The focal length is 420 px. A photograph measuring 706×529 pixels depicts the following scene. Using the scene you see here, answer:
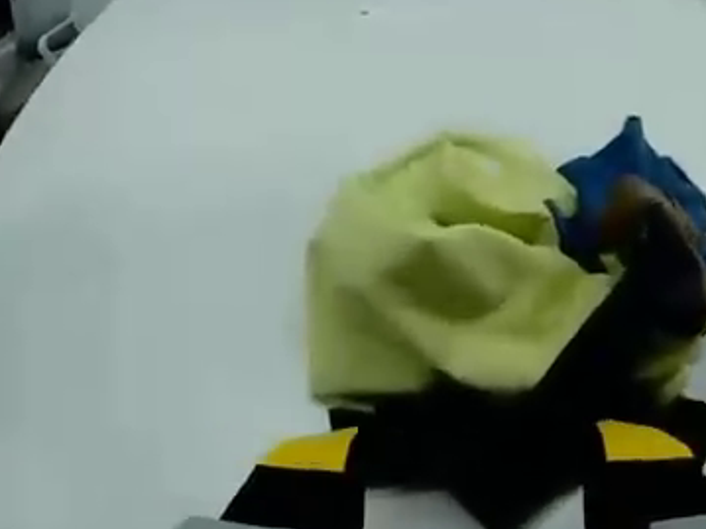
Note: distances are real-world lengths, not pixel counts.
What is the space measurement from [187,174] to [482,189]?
0.632ft

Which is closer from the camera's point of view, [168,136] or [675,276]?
[675,276]

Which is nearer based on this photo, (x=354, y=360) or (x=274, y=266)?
(x=354, y=360)

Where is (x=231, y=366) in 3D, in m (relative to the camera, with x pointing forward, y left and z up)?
(0.179, 0.057, -0.045)

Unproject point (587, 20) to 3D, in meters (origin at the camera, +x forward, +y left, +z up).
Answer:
(0.449, -0.313, 0.353)

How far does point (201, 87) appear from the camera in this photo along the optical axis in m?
0.34

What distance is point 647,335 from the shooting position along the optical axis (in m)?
0.10

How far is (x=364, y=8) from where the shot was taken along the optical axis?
452 millimetres

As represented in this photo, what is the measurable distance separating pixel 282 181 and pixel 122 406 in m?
0.16

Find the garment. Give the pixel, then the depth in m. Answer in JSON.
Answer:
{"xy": [441, 274], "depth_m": 0.131}

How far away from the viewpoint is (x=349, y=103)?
30.3cm

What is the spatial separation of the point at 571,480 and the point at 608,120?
0.931 feet

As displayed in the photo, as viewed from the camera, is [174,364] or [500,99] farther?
[500,99]

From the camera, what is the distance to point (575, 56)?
1.187ft

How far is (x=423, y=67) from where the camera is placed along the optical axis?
0.34m

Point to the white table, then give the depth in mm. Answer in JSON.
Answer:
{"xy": [158, 203], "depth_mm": 250}

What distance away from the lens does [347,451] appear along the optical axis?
9.4 cm

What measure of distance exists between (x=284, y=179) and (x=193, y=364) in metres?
0.12

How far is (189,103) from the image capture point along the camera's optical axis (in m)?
0.33
